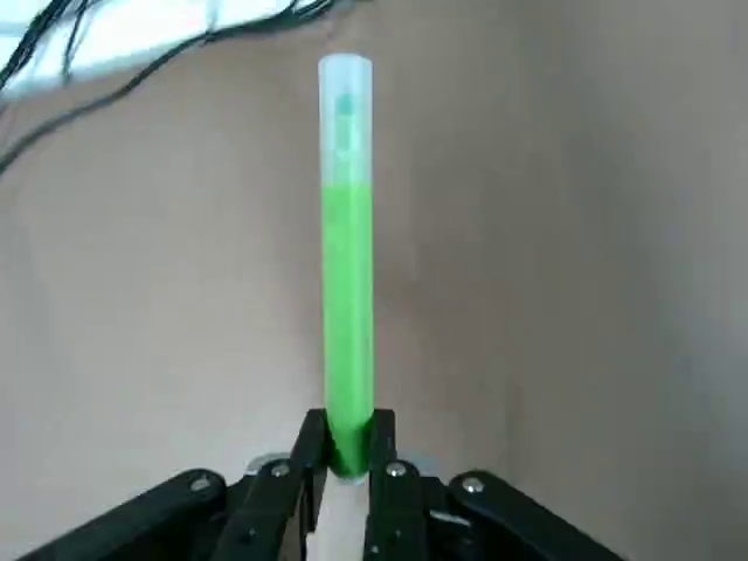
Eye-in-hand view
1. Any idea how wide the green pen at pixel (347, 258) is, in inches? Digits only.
0.6
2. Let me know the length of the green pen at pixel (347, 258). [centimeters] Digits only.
12.7
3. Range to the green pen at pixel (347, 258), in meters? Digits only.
0.135
